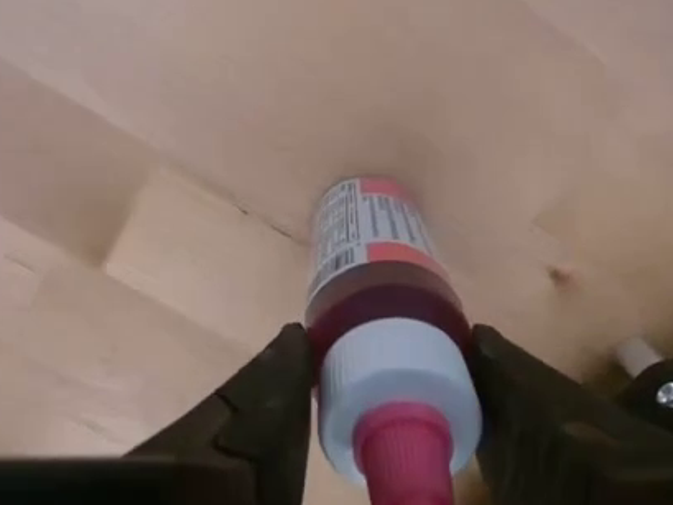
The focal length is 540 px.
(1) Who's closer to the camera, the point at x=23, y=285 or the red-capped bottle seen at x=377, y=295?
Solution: red-capped bottle seen at x=377, y=295
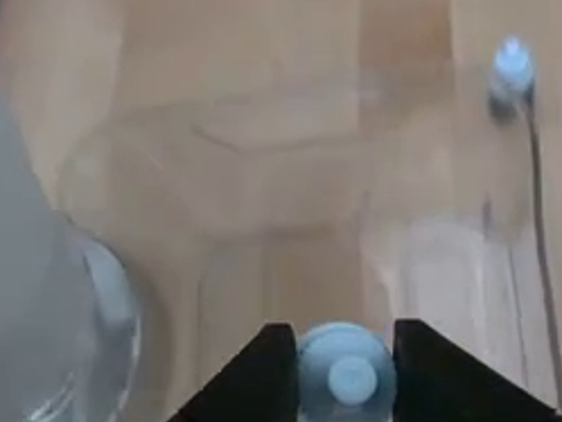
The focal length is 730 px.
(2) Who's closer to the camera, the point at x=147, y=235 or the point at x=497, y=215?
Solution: point at x=497, y=215
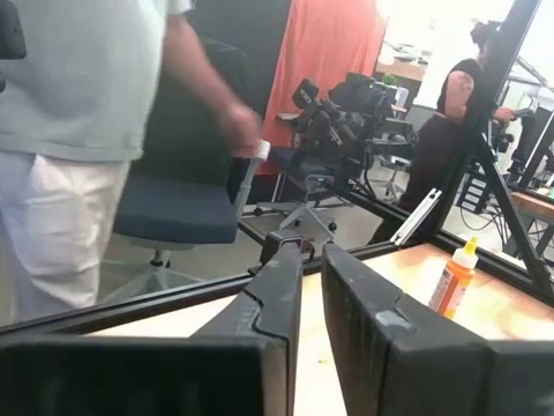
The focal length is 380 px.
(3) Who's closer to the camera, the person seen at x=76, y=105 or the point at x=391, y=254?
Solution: person seen at x=76, y=105
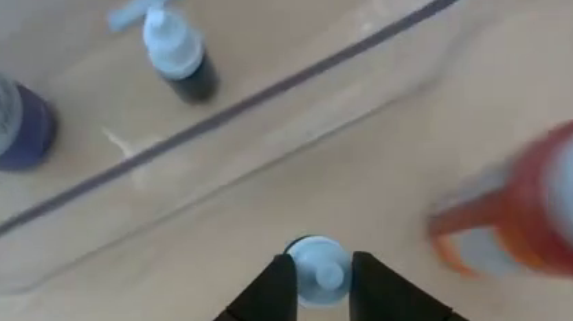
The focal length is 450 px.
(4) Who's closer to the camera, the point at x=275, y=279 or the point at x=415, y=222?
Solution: point at x=275, y=279
